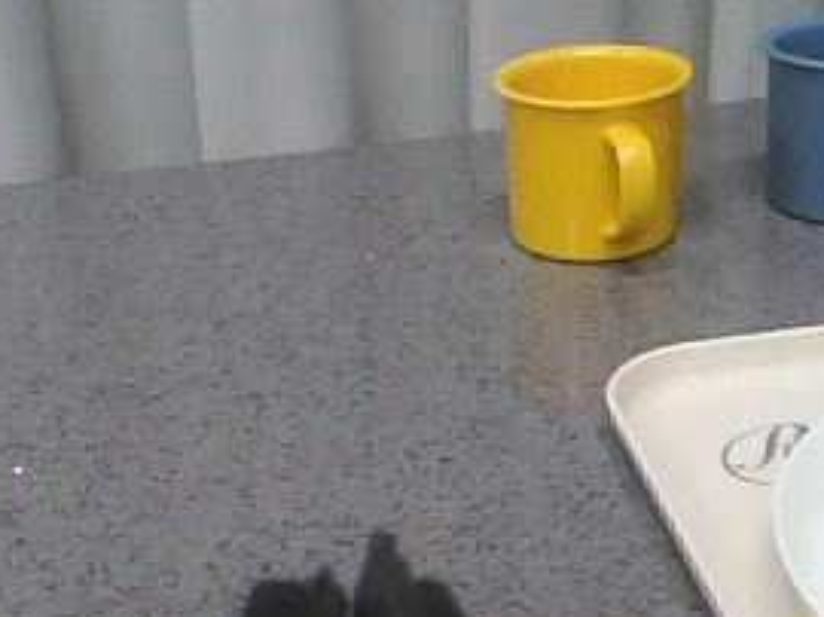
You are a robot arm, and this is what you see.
Is the yellow mug at (593, 111) too wide to fit between gripper fingers opened all the way to 5 inches? Answer yes or no. Answer: No
which way must the yellow mug at (593, 111) travel sideways to end up centred in the photo? Answer: Left
